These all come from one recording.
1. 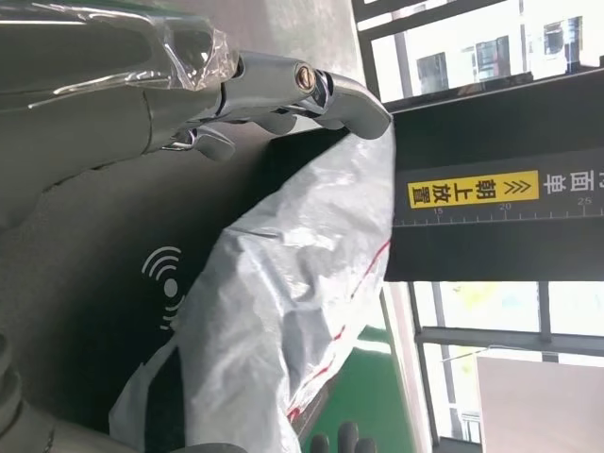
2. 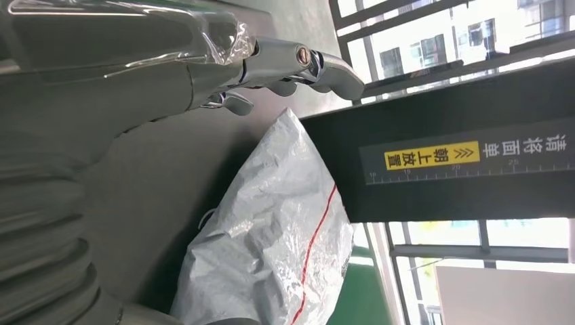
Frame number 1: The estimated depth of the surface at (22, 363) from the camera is 157 mm.
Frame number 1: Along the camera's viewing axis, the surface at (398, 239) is 343 mm out.
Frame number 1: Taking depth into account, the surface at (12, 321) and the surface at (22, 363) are 18 mm apart.
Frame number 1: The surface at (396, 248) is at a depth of 346 mm.
